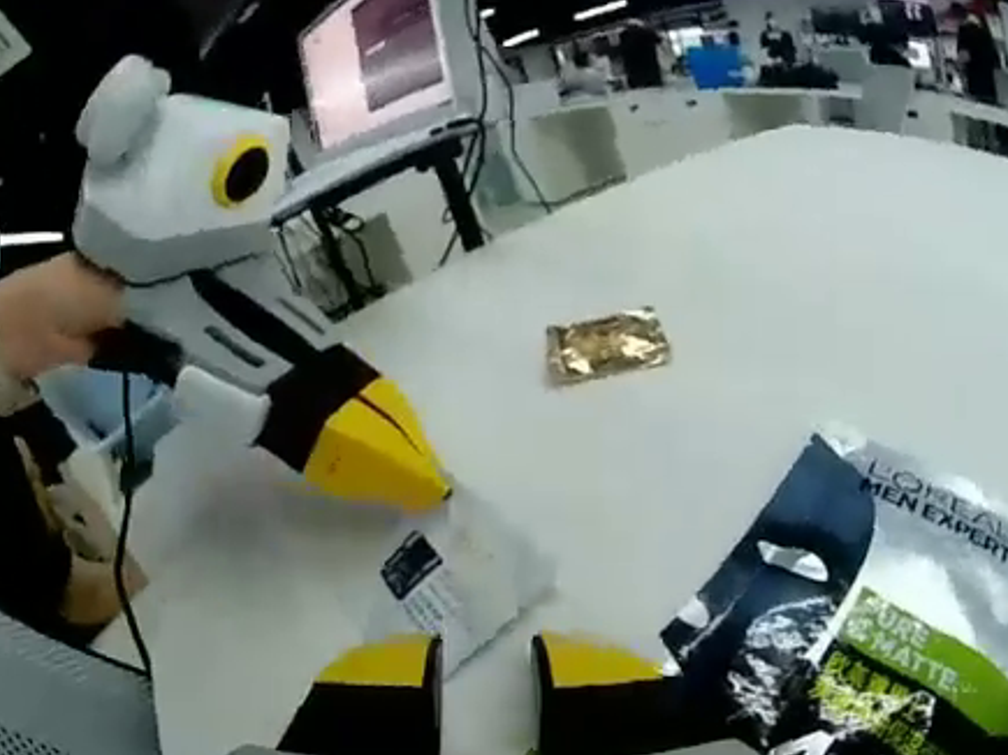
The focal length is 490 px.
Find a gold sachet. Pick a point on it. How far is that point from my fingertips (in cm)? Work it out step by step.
Where the fingertips would meet: at (528, 619), depth ≈ 12.8 cm
Gold sachet: at (608, 343), depth ≈ 25.5 cm
Ahead = object depth - fingertip depth = 25.5 - 12.8 = 12.7 cm
Right of the fingertips ≈ 5.3 cm
Down from the fingertips ≈ -9.6 cm
Distance = sqrt(ahead^2 + right^2 + down^2) = sqrt(12.7^2 + 5.3^2 + (-9.6)^2) = 16.8 cm
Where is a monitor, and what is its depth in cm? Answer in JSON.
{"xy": [381, 42], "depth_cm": 47.5}
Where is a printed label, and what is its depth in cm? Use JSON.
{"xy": [446, 575], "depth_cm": 16.7}
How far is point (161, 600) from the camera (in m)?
0.197
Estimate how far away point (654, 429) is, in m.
0.193
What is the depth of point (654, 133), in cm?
222.9
